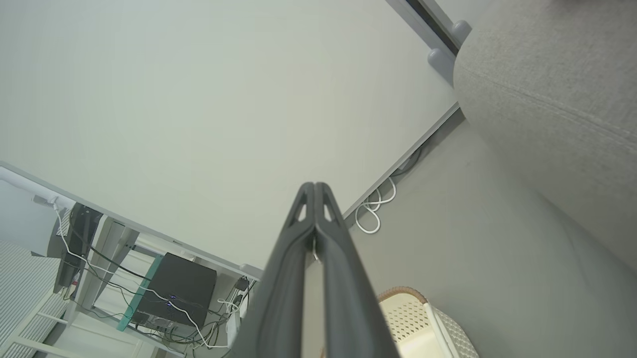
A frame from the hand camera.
Range to the point at (199, 48) (inches)? Number only.
=> 22.0
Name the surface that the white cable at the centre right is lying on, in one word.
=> Floor
What is the depth value of the point at (475, 69) (inches)? Number only.
=> 12.0
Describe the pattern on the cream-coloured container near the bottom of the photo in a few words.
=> Rows of small holes
How far is the point at (146, 209) from where the picture was taken (inches)? Number only.
=> 31.2
With the point @ (547, 99) as zero, what's the depth of the point at (464, 277) (inches)? Number only.
=> 12.0
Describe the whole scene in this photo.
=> A tilted indoor view shows a gripper's two dark fingers in front of a large white panel and a grey floor. A light-coloured perforated basket sits near the bottom, and a rounded grey padded object fills the upper right. At the lower left there are dark box-shaped items and a tangle of cables.
